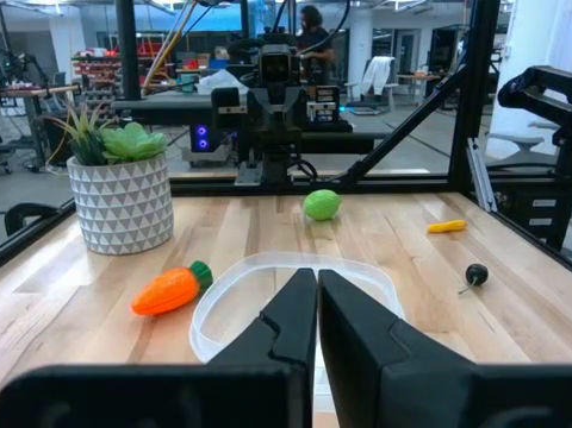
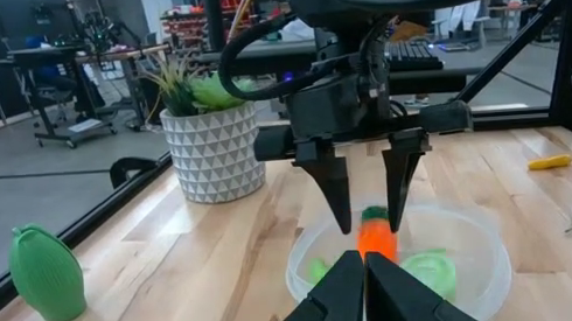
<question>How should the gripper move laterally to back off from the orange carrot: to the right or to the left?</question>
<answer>left</answer>
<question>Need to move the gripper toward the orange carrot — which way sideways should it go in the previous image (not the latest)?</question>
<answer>left</answer>
